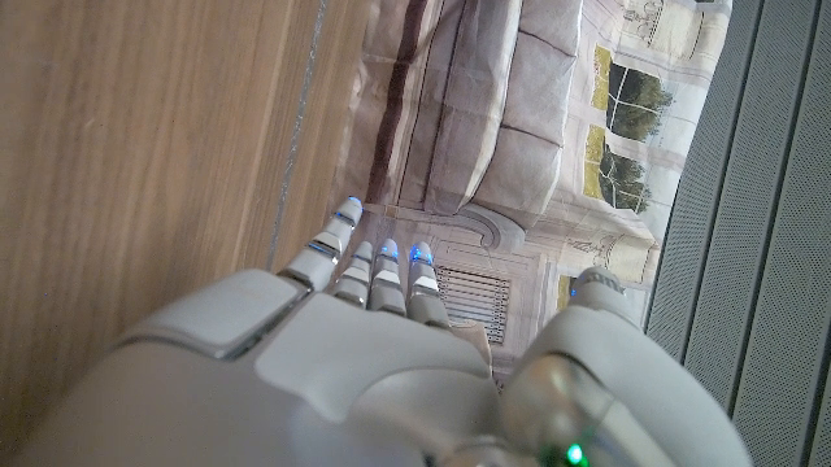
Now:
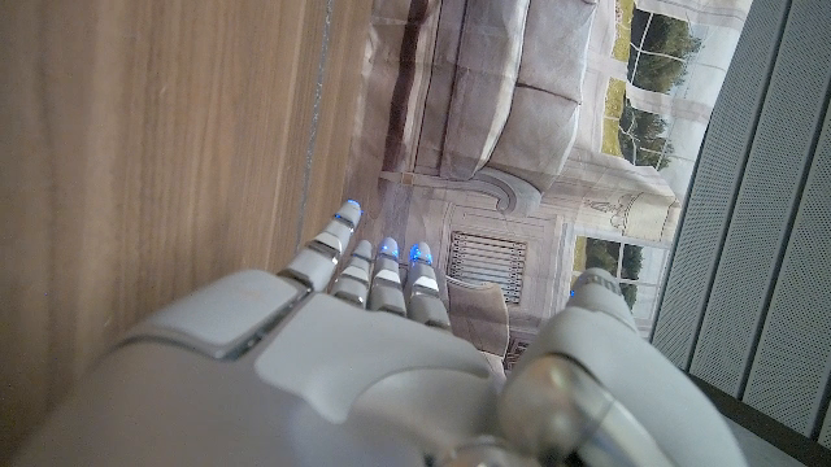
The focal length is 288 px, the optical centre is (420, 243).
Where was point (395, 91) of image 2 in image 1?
[382, 125]
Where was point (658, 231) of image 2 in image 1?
[639, 273]
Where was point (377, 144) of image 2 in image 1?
[361, 176]
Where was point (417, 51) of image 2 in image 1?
[405, 88]
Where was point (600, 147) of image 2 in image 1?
[582, 189]
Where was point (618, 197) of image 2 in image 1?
[600, 238]
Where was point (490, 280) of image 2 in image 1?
[473, 318]
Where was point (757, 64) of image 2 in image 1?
[722, 118]
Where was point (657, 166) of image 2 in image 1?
[636, 209]
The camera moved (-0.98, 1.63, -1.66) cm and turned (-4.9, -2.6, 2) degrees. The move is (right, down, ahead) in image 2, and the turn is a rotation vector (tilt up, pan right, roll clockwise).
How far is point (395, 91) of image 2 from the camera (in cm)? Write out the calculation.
Same point in image 1: (382, 125)
Lens distortion: small, but non-square pixels can throw off triangulation
Estimated depth: about 58.1 cm
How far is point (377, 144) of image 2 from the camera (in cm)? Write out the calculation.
Same point in image 1: (361, 176)
Lens distortion: small
With the camera's turn undone = (361, 176) rotated by (4.9, 2.6, -2) degrees = (371, 152)
Disparity in y = 152 - 144 = 8 px, too small to triangulate
Estimated depth: about 58.9 cm
